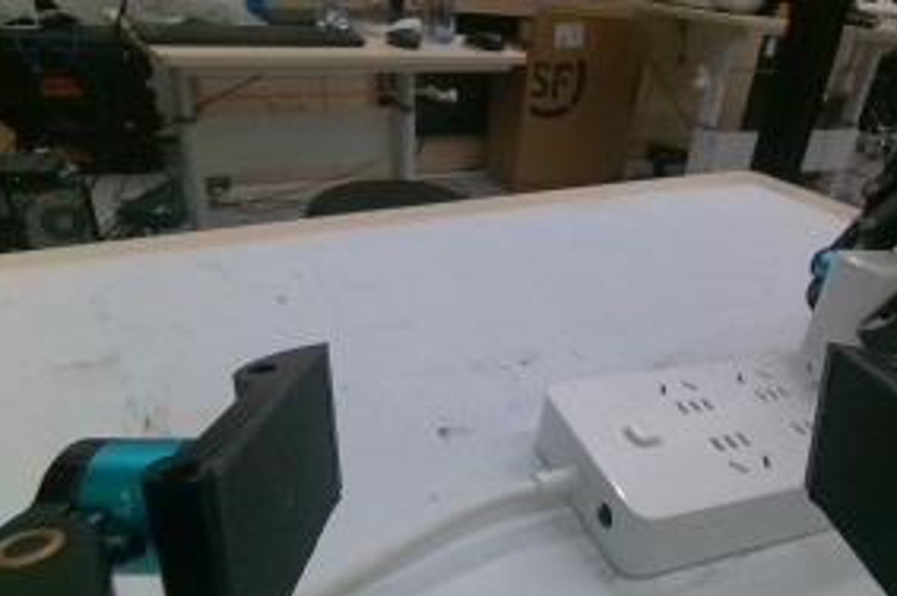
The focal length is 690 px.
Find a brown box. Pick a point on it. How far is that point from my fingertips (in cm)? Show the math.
Where the fingertips would meet: pixel (572, 425), depth ≈ 11.4 cm
Brown box: pixel (565, 99), depth ≈ 262.0 cm
Forward = object depth - fingertip depth = 262.0 - 11.4 = 250.6 cm
Right of the fingertips ≈ 18.7 cm
Down from the fingertips ≈ -107.7 cm
Distance = √(forward² + right² + down²) = √(250.6² + 18.7² + (-107.7)²) = 273.4 cm
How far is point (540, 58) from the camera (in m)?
2.484
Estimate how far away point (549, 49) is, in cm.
248.5
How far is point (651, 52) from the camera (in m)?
2.758
